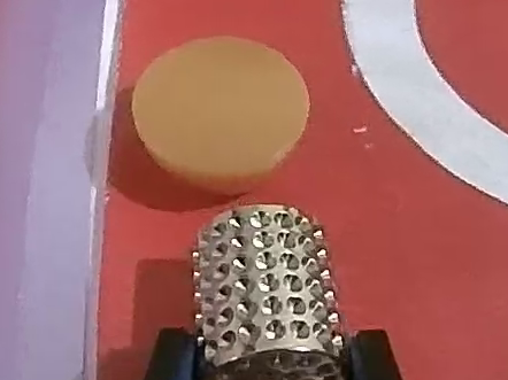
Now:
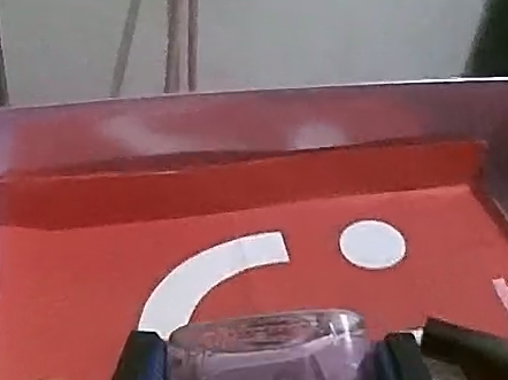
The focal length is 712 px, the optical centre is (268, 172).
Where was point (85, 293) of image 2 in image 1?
out of view
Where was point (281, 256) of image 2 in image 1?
out of view
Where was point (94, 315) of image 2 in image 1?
out of view
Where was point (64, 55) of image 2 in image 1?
out of view
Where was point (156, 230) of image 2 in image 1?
out of view
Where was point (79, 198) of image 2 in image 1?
out of view
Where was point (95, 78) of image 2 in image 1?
out of view
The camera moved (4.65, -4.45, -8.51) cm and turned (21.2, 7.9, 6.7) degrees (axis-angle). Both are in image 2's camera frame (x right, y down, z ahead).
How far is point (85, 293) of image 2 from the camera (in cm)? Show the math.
In image 1: out of view, so can't triangulate
Estimated depth ≈ 30.1 cm
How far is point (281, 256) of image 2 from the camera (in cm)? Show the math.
In image 1: out of view, so can't triangulate
Estimated depth ≈ 33.2 cm
